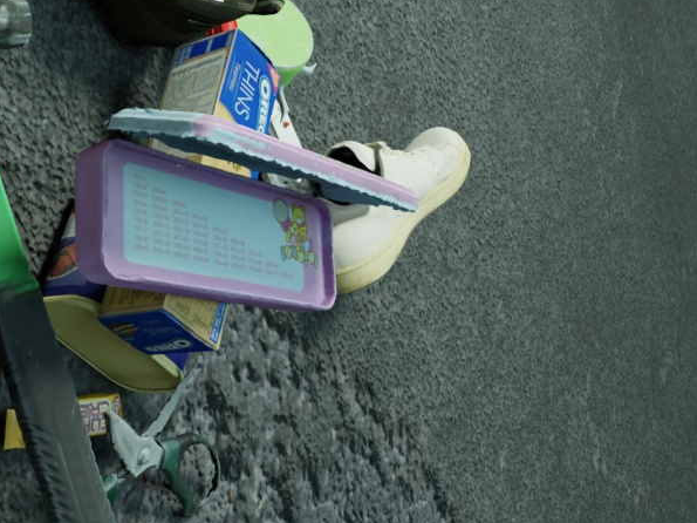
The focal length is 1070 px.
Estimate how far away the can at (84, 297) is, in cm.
68.6
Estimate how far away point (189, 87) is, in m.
0.637
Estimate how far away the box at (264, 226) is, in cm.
58.7
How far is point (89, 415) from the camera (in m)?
0.645
